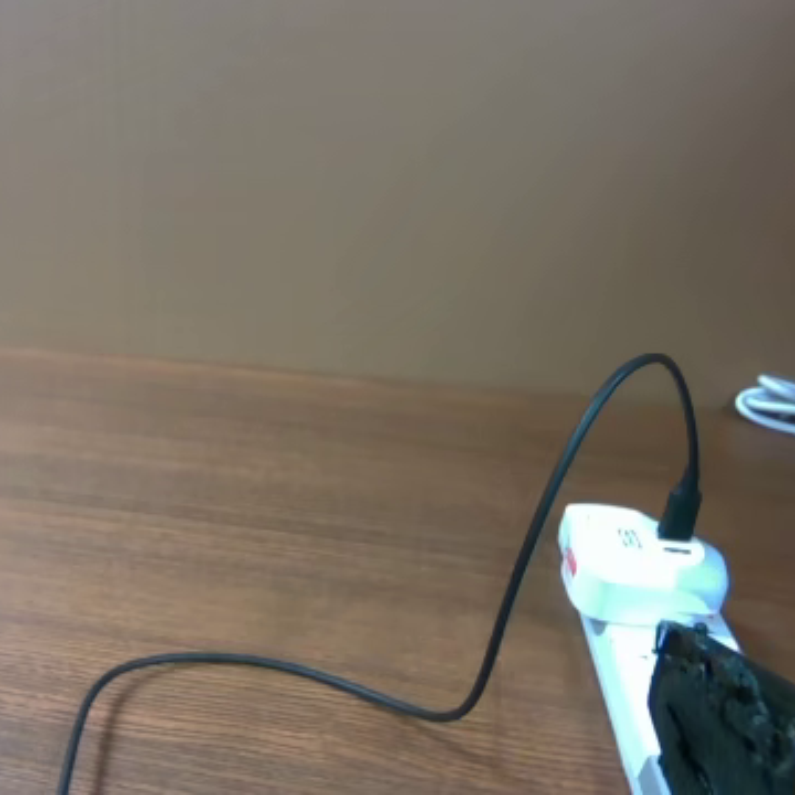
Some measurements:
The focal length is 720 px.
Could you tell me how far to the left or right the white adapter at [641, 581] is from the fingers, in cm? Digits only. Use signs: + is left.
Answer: -15.2
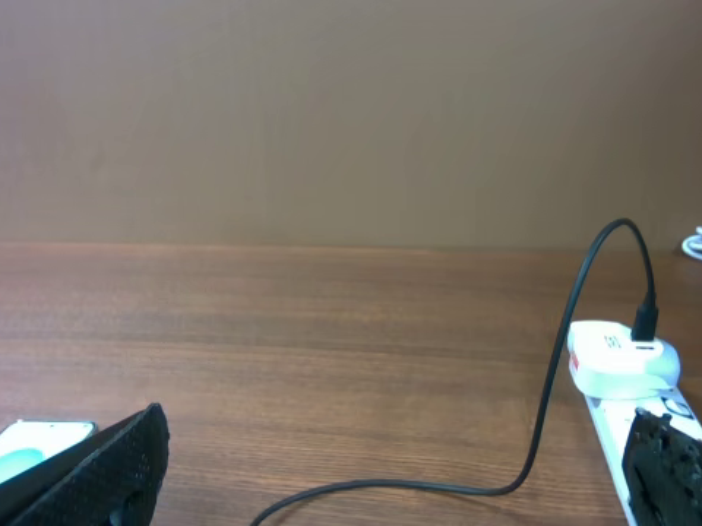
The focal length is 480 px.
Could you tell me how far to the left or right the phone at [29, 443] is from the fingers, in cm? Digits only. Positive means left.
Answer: 26.1
